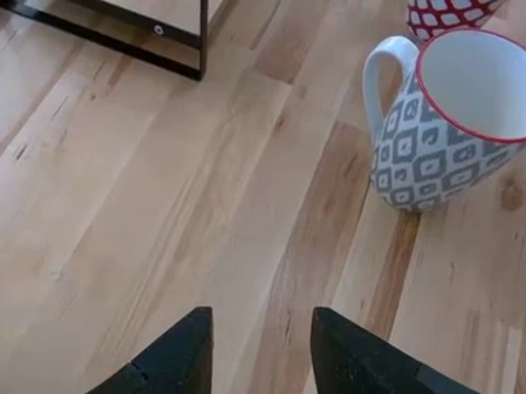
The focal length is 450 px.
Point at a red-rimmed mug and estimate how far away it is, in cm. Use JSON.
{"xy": [474, 107], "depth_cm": 29.4}
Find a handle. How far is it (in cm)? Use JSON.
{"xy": [397, 47], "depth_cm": 27.4}
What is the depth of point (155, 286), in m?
0.302
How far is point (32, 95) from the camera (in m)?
0.354
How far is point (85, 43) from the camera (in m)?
0.379
